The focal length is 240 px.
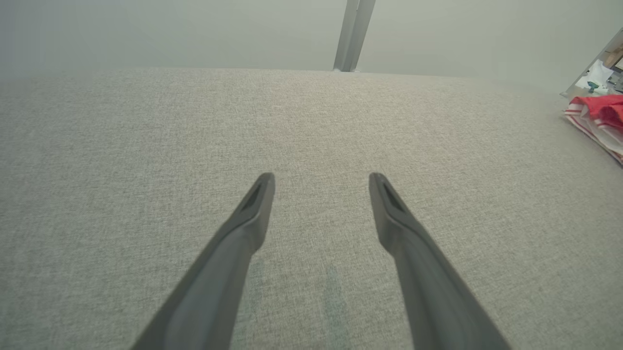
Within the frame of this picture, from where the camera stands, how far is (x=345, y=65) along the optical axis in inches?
26.87

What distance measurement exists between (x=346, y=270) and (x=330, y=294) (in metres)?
0.018

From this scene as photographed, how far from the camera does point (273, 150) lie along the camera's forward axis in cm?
21.4

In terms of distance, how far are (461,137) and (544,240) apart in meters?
0.128

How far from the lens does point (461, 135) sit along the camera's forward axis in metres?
0.276

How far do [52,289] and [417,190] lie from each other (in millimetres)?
255

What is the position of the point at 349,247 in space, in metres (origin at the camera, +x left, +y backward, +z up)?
(-0.026, -0.163, -0.055)

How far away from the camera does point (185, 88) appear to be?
27.3 cm

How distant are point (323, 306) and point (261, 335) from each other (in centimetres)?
3.7

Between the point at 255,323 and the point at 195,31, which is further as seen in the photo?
the point at 195,31

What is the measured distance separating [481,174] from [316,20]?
20.62 inches

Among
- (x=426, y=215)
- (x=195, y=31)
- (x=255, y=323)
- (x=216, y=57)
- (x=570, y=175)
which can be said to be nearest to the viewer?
(x=255, y=323)

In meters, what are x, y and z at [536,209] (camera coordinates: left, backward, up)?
(-0.210, -0.215, -0.040)

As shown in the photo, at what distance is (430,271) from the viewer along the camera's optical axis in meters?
0.061

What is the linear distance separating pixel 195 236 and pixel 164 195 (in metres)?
0.043

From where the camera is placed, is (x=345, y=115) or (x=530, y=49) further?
(x=530, y=49)

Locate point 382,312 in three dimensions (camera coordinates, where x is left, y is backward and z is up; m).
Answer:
(-0.042, -0.141, -0.088)

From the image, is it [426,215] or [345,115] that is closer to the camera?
[426,215]

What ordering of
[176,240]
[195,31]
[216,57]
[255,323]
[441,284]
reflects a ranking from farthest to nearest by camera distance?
[216,57], [195,31], [176,240], [255,323], [441,284]

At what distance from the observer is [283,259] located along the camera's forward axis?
0.496ft

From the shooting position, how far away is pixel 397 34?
2.126ft

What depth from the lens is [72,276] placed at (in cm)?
12.7

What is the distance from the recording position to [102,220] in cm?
15.0
